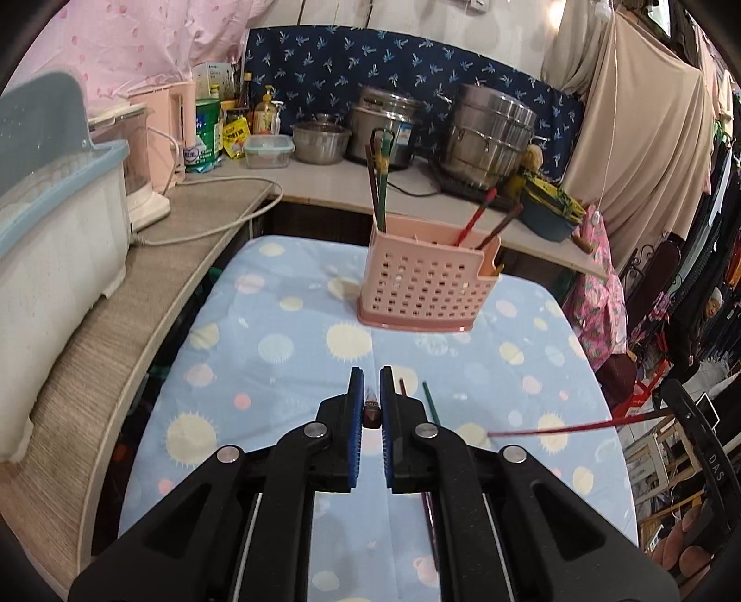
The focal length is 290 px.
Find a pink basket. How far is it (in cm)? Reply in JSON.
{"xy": [420, 283], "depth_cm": 36.0}
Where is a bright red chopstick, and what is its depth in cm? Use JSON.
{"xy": [461, 237], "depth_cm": 38.0}
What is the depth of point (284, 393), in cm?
30.3
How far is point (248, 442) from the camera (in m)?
0.250
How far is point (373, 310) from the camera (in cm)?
39.5
